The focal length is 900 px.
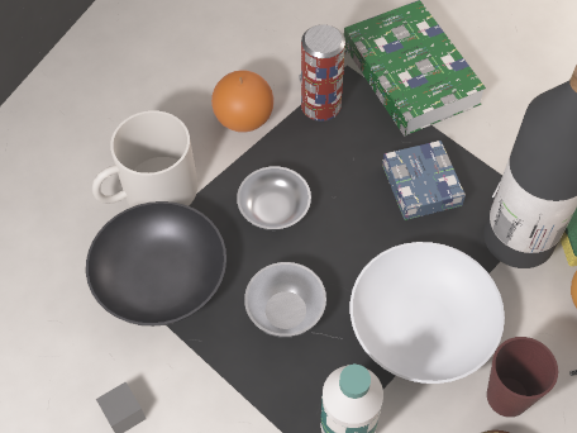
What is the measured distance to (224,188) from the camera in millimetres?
1131

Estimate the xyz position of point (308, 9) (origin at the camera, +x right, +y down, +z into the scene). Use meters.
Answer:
(0.028, -0.296, 1.284)

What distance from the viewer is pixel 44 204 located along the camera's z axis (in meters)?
1.122

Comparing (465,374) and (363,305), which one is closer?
(465,374)

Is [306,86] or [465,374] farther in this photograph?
[306,86]

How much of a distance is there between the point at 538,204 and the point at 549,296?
0.510ft

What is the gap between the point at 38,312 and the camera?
104.8 centimetres

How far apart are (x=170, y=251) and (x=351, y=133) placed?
0.284m

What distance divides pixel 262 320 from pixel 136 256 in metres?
0.176

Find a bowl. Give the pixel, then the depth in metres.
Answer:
(156, 263), 1.073 metres

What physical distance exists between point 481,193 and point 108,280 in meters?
0.470

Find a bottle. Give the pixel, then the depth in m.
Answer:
(549,169), 0.891 m

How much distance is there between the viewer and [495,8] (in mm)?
1283

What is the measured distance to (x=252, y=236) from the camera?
3.593ft

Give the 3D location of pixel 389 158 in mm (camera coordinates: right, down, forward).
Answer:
(126, -72, 1118)

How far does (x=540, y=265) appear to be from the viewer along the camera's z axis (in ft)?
3.515

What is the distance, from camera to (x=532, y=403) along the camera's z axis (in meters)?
0.918

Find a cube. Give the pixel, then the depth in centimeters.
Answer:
(120, 409), 95.1 centimeters

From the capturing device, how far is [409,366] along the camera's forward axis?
996mm
